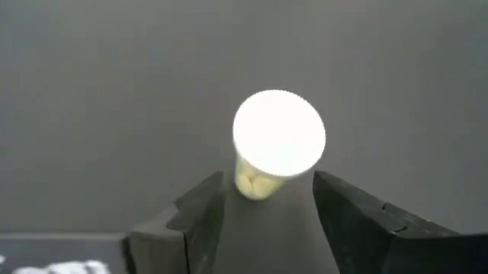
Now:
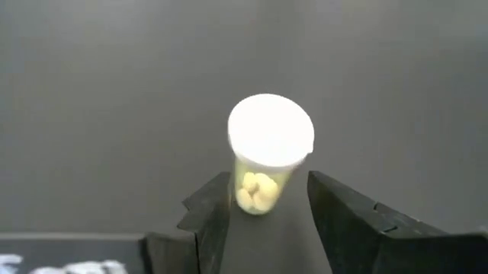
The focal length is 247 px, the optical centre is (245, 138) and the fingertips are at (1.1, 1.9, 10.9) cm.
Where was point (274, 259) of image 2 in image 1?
[276, 243]
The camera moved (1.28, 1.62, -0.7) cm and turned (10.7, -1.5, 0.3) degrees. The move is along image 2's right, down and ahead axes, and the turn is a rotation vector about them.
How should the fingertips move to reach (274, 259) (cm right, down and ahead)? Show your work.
Match in image 1: (276, 243)
Lens distortion: small
Without the rotation = (276, 243) rotated by (-10.7, 1.5, -0.3) degrees = (287, 303)
Shift in y = 303 − 259 = 44 px
Pixels from centre = 303 − 138 = 165 px
Depth = (focal length × move down − pixels from centre × move ahead) / shift = (247 × 1.62 − 165 × (-0.7)) / 44 = (400.14 − (-115.5)) / 44 = 515.64 / 44 = 11.7 cm
Right of the camera = (x − centre x) × depth / focal length = (274 − 245) × 11.7 / 247 = 1.4 cm
Down from the camera = (y − centre y) × depth / focal length = (259 − 138) × 11.7 / 247 = 5.7 cm
Offset = (right, down, depth) − fingertips = (1.4, 5.7, 11.7) − (1.1, 1.9, 10.9) = (0.3, 3.8, 0.8) cm
Between the fingers? no
